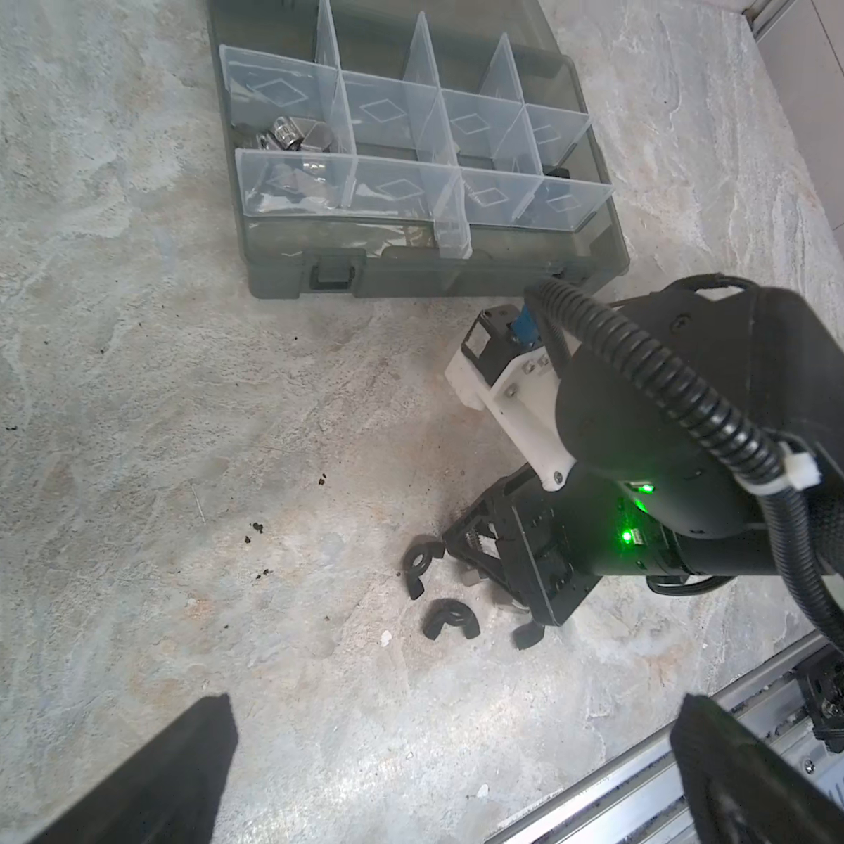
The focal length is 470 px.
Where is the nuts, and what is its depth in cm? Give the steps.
Location: (450, 617)
Edges: (423, 619), (476, 617)
Apparent size = sqrt((476 - 423)**2 + (619 - 617)**2) = 53 px
Real size ~ 3.6 cm
Depth = focal length * real size / apparent size = 470 * 3.6 / 53 = 31.9 cm
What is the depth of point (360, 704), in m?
0.288
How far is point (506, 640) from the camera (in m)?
0.331
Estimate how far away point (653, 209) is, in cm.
50.0
